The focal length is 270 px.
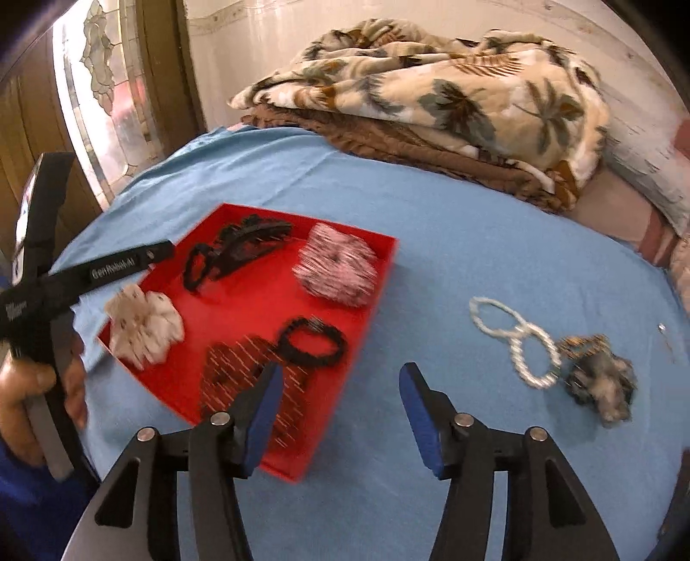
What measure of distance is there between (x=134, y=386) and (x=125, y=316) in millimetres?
72

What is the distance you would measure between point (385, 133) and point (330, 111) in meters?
0.13

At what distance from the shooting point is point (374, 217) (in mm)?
345

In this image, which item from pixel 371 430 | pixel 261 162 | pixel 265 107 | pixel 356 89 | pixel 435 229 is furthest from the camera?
pixel 265 107

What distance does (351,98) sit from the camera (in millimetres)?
409

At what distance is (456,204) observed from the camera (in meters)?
0.37

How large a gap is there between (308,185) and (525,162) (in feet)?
1.36

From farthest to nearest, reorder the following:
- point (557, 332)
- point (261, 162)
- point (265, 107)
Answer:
point (265, 107) → point (261, 162) → point (557, 332)

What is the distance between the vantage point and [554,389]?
182 millimetres

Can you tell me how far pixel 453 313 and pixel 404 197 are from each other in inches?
8.61

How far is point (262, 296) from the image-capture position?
0.839 ft

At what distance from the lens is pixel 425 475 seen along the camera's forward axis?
0.499 feet

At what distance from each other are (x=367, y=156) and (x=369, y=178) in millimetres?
103

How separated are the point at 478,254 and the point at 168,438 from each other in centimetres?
34.3

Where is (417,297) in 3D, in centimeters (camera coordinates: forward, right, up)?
(25.9, 7.7, 0.1)

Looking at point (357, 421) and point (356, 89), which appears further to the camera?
point (356, 89)

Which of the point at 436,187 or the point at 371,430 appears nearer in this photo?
the point at 371,430

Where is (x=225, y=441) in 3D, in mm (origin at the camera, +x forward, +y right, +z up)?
(67, -35, -44)

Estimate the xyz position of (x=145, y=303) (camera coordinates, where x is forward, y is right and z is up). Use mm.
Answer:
(207, -189, -6)

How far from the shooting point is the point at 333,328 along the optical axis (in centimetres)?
22.3

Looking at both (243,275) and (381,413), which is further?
(243,275)

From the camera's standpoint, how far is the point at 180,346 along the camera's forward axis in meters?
0.22

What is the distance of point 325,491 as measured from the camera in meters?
0.15
